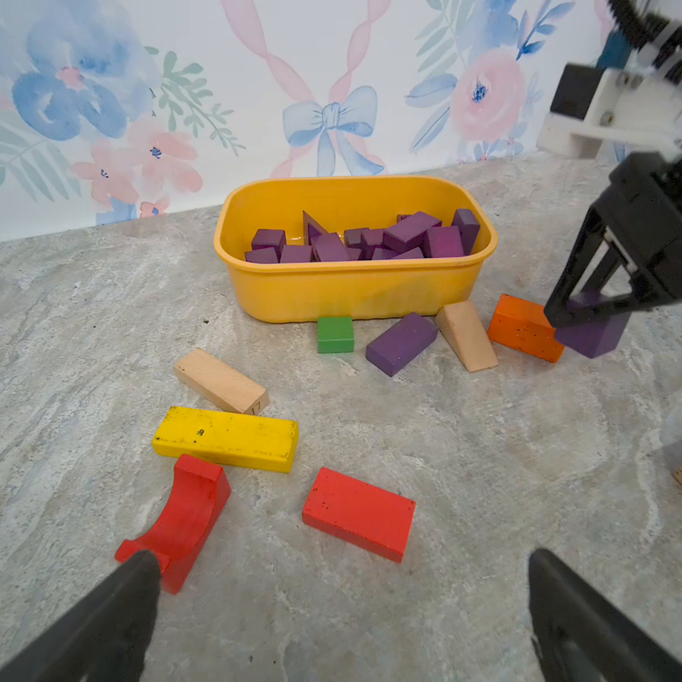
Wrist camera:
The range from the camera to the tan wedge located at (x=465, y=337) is three hundred seventeen millimetres.
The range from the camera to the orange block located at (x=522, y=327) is three hundred twelve millimetres.
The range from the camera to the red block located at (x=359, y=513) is two hundred sixteen millimetres.
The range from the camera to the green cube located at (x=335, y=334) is three hundred eighteen millimetres.
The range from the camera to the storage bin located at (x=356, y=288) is three hundred sixteen millimetres.
